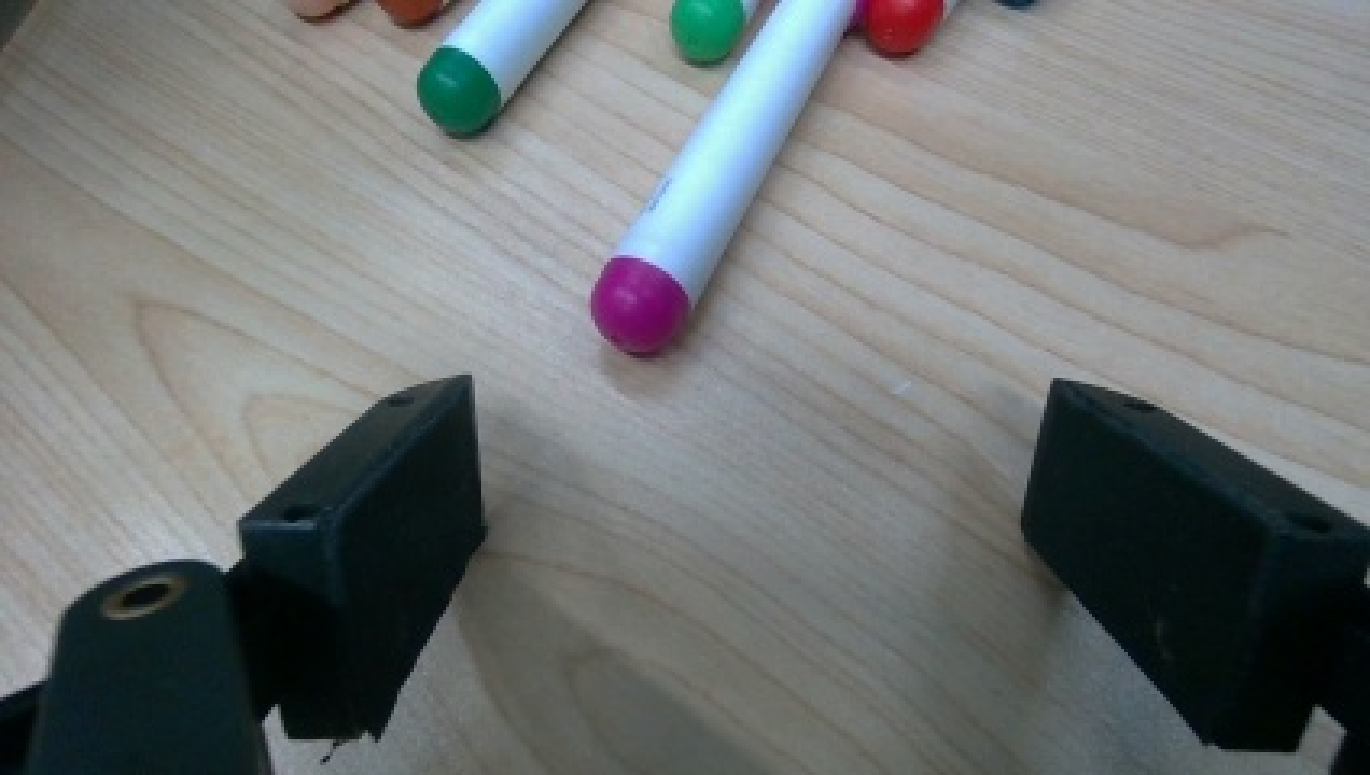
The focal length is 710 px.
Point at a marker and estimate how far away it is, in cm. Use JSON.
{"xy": [647, 289], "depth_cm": 10.8}
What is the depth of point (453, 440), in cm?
8.3
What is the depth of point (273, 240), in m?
0.128
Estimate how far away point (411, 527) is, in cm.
7.3
